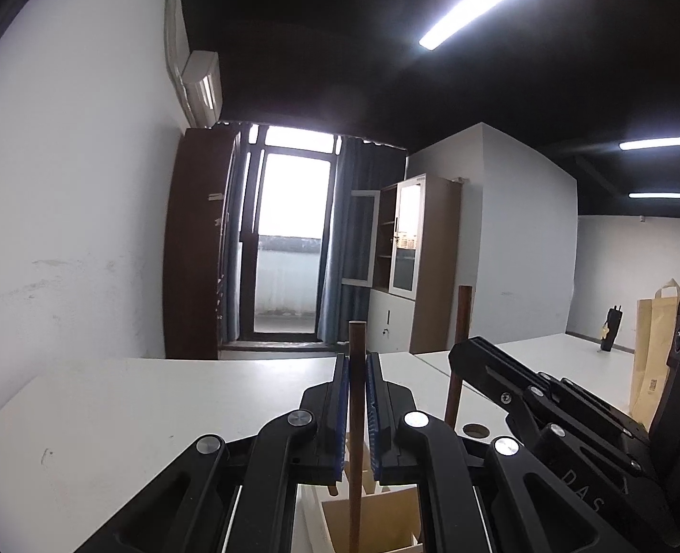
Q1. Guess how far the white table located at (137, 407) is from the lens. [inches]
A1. 17.6 in.

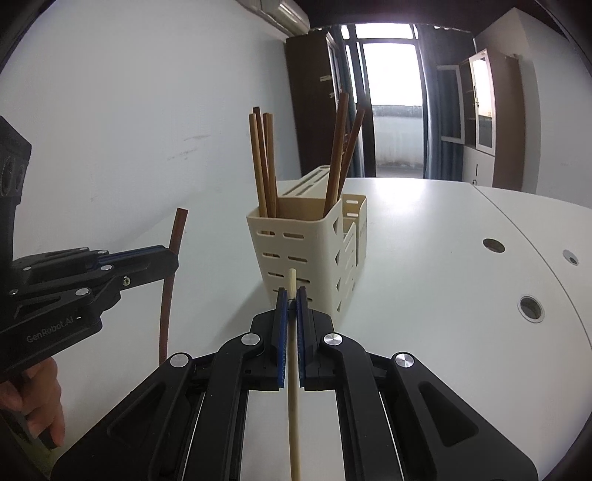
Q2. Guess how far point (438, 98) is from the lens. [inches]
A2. 80.2 in.

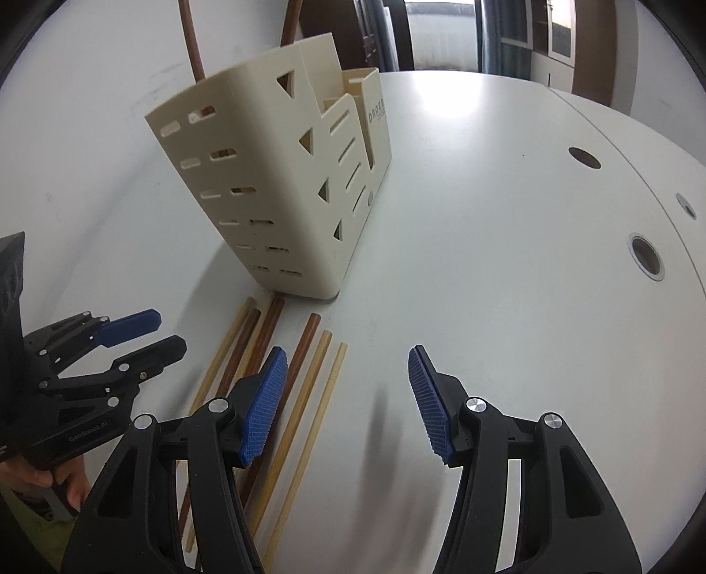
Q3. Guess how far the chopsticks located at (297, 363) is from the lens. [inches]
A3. 7.1 in.

